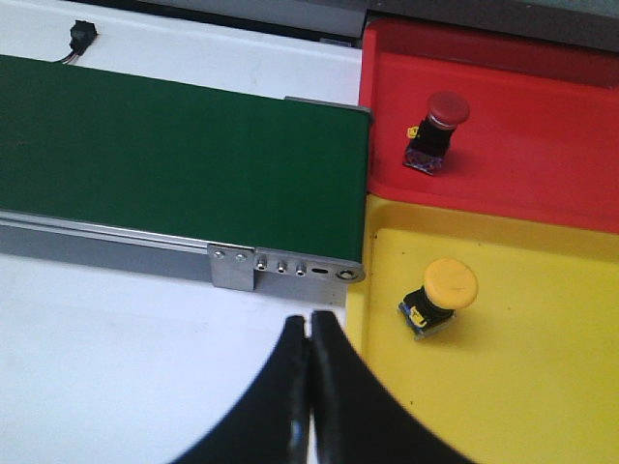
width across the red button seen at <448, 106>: 1.4 in
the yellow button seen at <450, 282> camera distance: 12.9 in
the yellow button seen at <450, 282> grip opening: 1.4 in
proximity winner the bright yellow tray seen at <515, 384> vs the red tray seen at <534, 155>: the bright yellow tray
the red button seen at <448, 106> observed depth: 16.3 in
